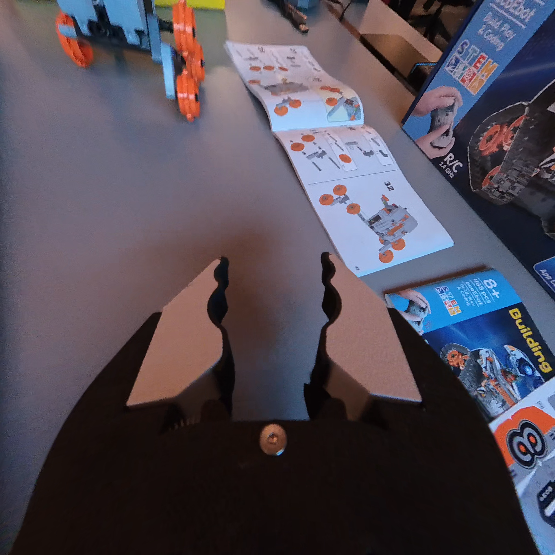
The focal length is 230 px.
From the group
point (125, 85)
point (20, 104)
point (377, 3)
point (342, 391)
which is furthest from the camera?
point (377, 3)

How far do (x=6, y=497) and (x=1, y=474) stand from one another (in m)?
0.011

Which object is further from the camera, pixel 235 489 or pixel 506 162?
pixel 506 162

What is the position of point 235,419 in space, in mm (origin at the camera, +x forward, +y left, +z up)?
(137, 25, -84)

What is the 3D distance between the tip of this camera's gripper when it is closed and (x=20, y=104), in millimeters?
278

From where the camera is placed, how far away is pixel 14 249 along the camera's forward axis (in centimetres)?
15.6

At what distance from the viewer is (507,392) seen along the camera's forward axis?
0.562 feet

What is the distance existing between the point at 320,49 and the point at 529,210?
36.6 centimetres

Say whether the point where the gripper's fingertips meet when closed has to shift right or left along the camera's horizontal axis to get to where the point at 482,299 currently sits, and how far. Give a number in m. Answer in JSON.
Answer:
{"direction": "right", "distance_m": 0.178}

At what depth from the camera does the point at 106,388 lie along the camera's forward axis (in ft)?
0.210

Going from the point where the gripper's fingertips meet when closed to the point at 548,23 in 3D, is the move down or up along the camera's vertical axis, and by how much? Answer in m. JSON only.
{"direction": "up", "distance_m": 0.179}

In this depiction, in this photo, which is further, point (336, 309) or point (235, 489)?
point (336, 309)

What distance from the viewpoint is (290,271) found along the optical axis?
0.186 m

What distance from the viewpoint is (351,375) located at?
67 mm

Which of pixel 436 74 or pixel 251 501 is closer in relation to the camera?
pixel 251 501

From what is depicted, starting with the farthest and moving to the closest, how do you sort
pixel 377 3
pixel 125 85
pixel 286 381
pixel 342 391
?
pixel 377 3 → pixel 125 85 → pixel 286 381 → pixel 342 391

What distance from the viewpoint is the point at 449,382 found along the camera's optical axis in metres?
0.065

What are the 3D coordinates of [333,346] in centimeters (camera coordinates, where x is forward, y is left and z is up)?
(7.6, -1.8, -2.3)

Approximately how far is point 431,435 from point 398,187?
10.08 inches

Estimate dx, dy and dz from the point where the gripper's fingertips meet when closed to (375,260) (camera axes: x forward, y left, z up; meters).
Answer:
(0.051, -0.088, 0.002)

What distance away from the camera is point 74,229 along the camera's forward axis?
0.556 ft

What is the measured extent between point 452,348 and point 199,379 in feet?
0.634

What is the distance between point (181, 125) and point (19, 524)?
29.6 centimetres

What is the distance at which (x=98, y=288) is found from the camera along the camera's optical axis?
15.5 centimetres

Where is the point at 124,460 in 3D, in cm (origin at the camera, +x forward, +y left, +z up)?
(4.7, 3.1, -3.7)

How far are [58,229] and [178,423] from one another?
18.2 cm

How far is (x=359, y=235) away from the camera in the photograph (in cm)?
21.3
